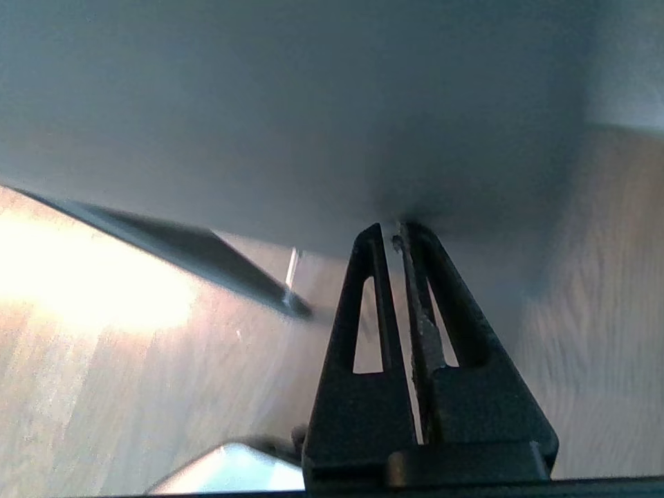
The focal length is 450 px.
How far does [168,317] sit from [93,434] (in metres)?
0.261

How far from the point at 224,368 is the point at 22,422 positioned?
0.473 meters

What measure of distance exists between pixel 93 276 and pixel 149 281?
0.149 meters

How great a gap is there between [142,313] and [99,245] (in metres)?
0.207

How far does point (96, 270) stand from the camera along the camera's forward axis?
3.214ft

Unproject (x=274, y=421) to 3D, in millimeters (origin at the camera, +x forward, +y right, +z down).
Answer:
(753, -94, 290)

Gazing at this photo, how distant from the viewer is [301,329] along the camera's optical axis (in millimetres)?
770

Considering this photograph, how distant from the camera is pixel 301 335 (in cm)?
76.8

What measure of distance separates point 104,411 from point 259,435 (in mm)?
337

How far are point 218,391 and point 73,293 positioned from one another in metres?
0.423

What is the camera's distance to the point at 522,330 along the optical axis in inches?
24.58

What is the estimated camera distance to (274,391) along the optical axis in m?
0.763

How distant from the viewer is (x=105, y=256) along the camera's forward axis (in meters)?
0.982

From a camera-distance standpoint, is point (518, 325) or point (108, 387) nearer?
point (518, 325)

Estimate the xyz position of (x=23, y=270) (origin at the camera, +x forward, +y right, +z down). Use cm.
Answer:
(105.2, -69.5, 4.8)

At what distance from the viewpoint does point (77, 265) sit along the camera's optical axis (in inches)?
39.45

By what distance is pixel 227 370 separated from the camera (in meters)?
0.804

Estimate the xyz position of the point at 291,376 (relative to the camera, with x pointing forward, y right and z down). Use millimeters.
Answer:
(758, -67, 216)

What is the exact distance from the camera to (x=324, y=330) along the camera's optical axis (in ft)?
2.494
